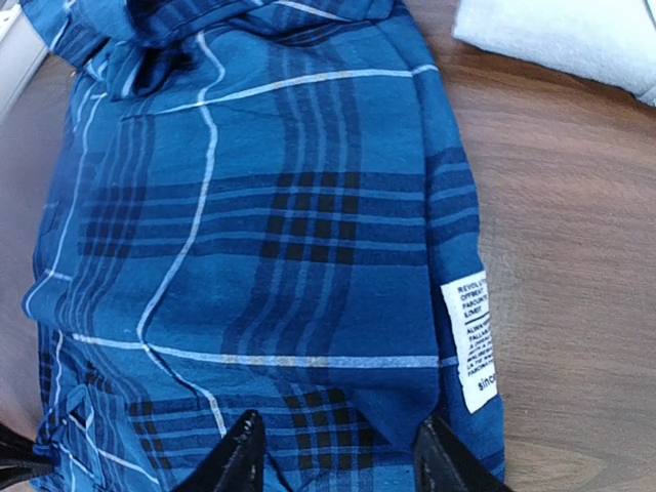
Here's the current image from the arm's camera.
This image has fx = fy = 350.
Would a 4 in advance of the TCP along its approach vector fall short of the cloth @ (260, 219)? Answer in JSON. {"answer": false}
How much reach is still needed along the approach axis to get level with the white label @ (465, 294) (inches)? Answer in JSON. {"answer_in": 1.5}
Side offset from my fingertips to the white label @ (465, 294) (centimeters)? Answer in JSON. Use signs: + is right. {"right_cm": 4.5}
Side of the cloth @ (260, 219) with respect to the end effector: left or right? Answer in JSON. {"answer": "left"}
